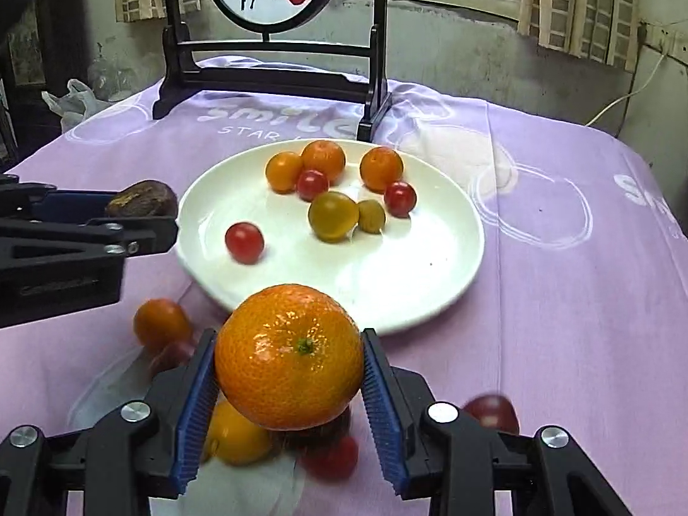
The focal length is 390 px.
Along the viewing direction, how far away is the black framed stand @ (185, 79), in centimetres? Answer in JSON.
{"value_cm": 61.8}
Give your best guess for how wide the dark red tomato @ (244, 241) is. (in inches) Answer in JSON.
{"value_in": 1.2}
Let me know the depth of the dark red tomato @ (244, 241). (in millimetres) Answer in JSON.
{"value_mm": 295}
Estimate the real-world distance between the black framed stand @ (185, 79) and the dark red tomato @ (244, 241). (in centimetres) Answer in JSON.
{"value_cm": 45.2}
